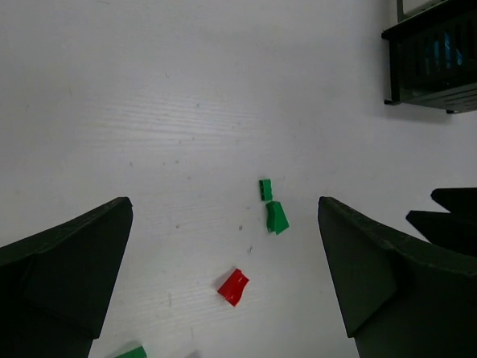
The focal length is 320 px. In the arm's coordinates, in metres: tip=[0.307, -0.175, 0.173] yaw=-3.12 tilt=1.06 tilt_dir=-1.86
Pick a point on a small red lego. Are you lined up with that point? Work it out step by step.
Small red lego: pixel (233, 287)
Where the gripper would land, going straight down: (145, 201)
Error right in the picture ≈ 0.089 m
Error up in the picture ≈ -0.089 m
Picture right, in the arm's axes = (cos(yaw), sin(yaw)) = (cos(-3.12), sin(-3.12)) = (-1.000, -0.022)
Picture up, in the arm's axes = (-sin(yaw), cos(yaw)) = (0.022, -1.000)
Move = error right × picture right + error up × picture up = 0.089 × (-1.000, -0.022) + (-0.089) × (0.022, -1.000) = (-0.091, 0.087) m
New position = tip + move = (0.307, -0.175) + (-0.091, 0.087) = (0.216, -0.088) m
Distance to move = √((-0.091)² + 0.087²) = 0.126 m
Lined up (within 0.02 m)? 0.126 ≥ 0.02, so no
